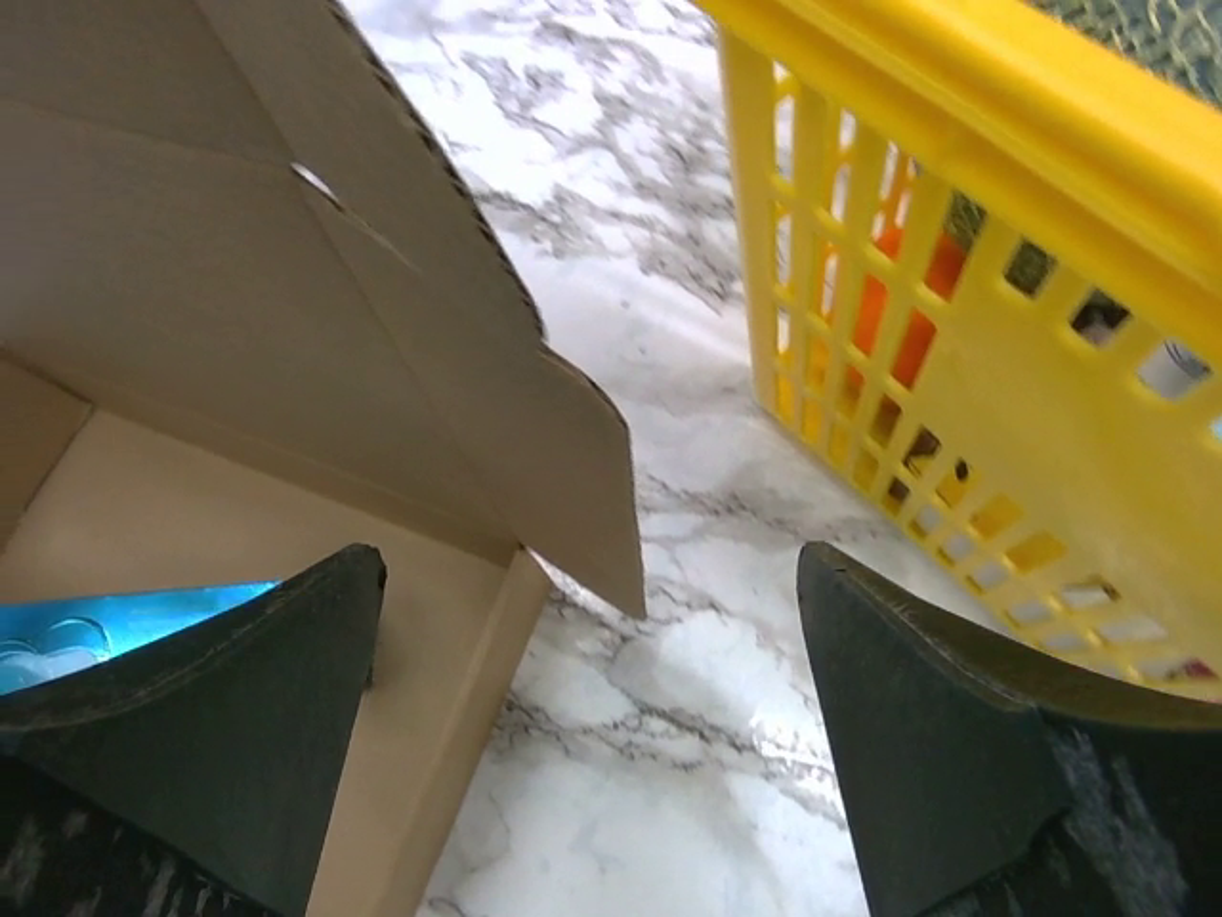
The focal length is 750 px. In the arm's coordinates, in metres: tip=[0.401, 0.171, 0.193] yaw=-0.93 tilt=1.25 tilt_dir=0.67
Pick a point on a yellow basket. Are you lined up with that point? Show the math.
Yellow basket: at (1058, 478)
Where the gripper would land if it went straight down: (633, 667)
Error right in the image ≈ 0.115 m
Error up in the image ≈ 0.027 m
Image right, in the arm's axes = (cos(yaw), sin(yaw)) = (cos(-0.93), sin(-0.93)) = (0.598, -0.802)
Image up, in the arm's axes = (-sin(yaw), cos(yaw)) = (0.802, 0.598)
Move = error right × image right + error up × image up = 0.115 × (0.598, -0.802) + 0.027 × (0.802, 0.598) = (0.090, -0.076) m
Goal = tip + move = (0.401, 0.171) + (0.090, -0.076) = (0.491, 0.095) m
Distance to move = √(0.090² + (-0.076)²) = 0.118 m
Lined up (within 0.02 m)? 0.118 ≥ 0.02, so no
